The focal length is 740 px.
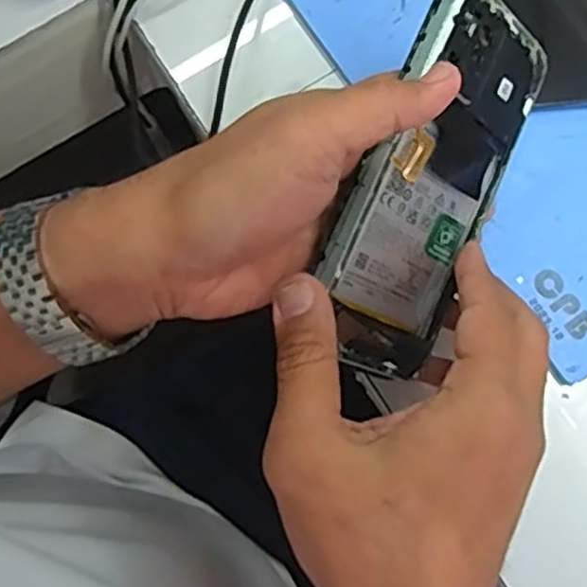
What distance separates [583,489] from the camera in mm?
348

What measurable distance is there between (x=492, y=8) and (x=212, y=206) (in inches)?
6.00

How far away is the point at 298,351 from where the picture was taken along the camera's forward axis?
0.264m

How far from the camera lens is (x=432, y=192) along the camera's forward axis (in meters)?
0.309

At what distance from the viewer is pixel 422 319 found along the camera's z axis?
32.9cm

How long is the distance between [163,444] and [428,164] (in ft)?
1.066

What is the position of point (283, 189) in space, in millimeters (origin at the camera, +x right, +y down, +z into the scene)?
(-2, -34, 236)

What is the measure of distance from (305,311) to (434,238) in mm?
80

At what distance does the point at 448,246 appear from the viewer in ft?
1.062

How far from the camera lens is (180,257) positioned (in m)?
0.252

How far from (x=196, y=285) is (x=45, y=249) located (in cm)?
5.2

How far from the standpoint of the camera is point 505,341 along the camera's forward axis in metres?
0.265

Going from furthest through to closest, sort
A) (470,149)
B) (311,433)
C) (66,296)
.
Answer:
(470,149) > (66,296) > (311,433)

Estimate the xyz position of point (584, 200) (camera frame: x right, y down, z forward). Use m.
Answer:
(0.150, -0.048, 0.361)

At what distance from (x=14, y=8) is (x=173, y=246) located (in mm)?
243

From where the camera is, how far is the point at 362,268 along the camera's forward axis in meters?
0.299

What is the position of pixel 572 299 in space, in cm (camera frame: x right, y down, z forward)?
(13.9, 0.2, 35.2)

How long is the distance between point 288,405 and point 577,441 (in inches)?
6.85

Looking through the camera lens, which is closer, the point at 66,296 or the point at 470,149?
the point at 66,296

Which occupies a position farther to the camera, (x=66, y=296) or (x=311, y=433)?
(x=66, y=296)

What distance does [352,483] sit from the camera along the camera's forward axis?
239 mm

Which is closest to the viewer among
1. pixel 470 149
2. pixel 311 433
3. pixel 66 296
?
pixel 311 433
